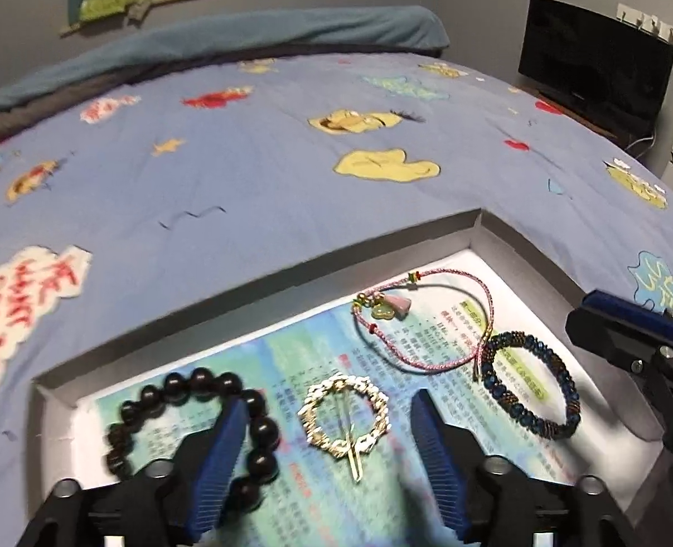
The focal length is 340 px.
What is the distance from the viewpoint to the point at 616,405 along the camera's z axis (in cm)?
13.8

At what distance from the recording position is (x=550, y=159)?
0.386 m

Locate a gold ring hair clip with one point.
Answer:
(347, 421)

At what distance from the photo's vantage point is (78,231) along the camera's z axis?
0.834 ft

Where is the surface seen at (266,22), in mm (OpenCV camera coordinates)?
(-195, -750, 798)

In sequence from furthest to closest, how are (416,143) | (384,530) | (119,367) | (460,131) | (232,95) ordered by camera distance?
1. (232,95)
2. (460,131)
3. (416,143)
4. (119,367)
5. (384,530)

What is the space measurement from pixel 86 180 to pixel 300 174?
27.3cm

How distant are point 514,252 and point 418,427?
0.471 ft

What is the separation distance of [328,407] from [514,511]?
109 mm

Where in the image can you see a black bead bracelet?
(196, 426)

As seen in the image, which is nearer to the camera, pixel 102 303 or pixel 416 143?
pixel 102 303

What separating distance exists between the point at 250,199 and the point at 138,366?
168 mm

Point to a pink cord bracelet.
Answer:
(419, 326)

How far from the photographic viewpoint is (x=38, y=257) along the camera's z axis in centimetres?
22.9

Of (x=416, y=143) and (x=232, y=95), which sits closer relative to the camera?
(x=416, y=143)

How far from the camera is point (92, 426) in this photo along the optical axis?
135 millimetres

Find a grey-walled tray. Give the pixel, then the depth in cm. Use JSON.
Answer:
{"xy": [274, 281], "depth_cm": 17.1}

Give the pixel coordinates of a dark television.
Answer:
[598,64]

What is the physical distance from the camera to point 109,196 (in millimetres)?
297

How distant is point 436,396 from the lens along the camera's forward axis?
15.5 centimetres

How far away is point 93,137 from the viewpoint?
0.439 meters

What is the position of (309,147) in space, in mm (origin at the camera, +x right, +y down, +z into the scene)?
(-29, -137, 354)
